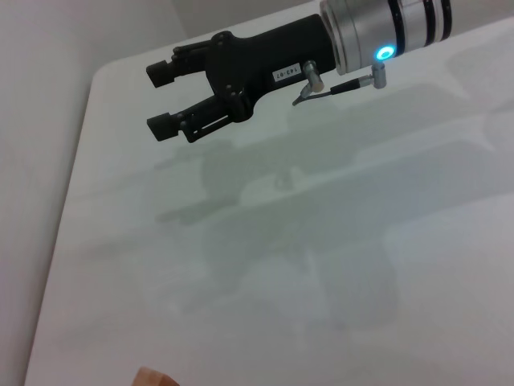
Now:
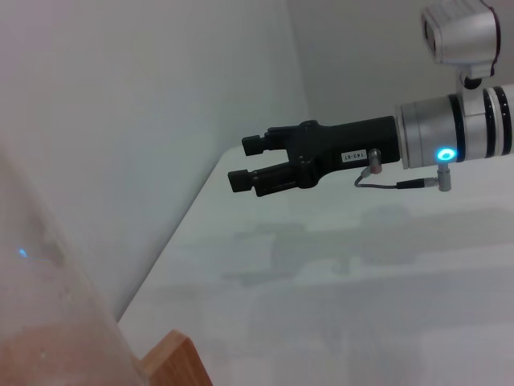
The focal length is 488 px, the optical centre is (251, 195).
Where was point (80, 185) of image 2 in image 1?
out of view
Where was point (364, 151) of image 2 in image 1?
[297, 65]
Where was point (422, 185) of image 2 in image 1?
[358, 86]
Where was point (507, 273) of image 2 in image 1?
[445, 155]
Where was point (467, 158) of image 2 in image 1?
[405, 51]
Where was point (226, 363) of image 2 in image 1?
[194, 317]
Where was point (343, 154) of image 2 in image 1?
[274, 73]
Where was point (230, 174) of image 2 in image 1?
[150, 121]
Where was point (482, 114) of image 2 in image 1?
[420, 2]
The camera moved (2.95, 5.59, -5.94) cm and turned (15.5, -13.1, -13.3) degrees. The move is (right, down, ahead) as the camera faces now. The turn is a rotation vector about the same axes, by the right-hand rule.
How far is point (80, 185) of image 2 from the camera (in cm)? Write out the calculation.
In image 1: out of view, so can't triangulate
Depth ≈ 49.5 cm
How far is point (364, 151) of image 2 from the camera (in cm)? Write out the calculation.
In image 1: (297, 65)
Lens distortion: small
Corrected for the turn = (297, 65) rotated by (-15.5, 13.1, 13.3) degrees = (425, 224)
Disparity in y = 224 − 151 = 73 px
Pixels from centre = 224 − 195 = 29 px
Depth = (focal length × move down − pixels from centre × move ahead) / disparity = (488 × 5.59 − 29 × (-5.94)) / 73 = (2727.92 − (-172.26)) / 73 = 2900.18 / 73 = 39.7 cm
